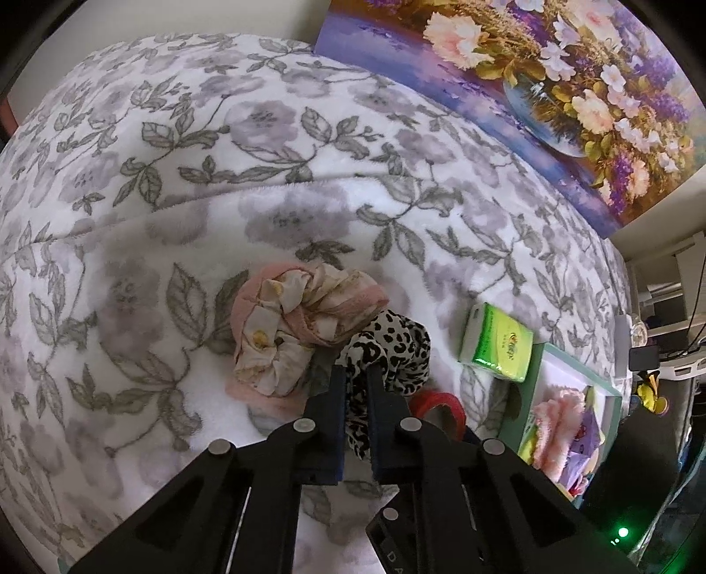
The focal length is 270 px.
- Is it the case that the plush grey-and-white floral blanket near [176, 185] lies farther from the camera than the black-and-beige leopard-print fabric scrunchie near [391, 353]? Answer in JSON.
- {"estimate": true}
